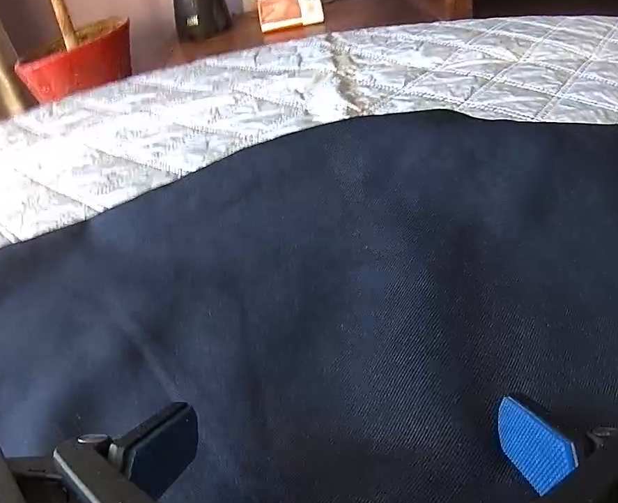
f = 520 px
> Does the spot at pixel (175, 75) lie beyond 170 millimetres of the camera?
yes
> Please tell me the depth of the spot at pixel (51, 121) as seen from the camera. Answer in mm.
about 400 millimetres
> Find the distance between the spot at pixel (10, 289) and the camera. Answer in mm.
about 215 millimetres
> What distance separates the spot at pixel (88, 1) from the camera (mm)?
about 1041 millimetres
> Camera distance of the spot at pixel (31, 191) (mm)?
about 305 millimetres
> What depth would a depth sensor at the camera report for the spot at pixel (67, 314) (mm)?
about 198 millimetres
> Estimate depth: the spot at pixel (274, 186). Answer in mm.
about 222 millimetres
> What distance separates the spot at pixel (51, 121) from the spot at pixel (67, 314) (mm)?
about 274 millimetres
